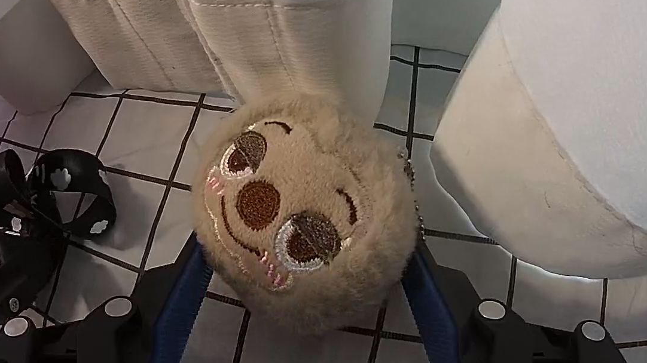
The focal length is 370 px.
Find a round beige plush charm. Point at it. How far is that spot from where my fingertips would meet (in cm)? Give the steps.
Where the fingertips would meet: pixel (308, 253), depth ≈ 12.9 cm
Round beige plush charm: pixel (305, 211), depth ≈ 9.3 cm
Forward = object depth - fingertip depth = 9.3 - 12.9 = -3.6 cm
Right of the fingertips ≈ -0.1 cm
Down from the fingertips ≈ -2.1 cm
Distance = √(forward² + right² + down²) = √((-3.6)² + (-0.1)² + (-2.1)²) = 4.2 cm
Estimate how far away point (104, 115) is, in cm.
17.1
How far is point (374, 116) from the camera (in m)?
0.14
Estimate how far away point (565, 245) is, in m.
0.08
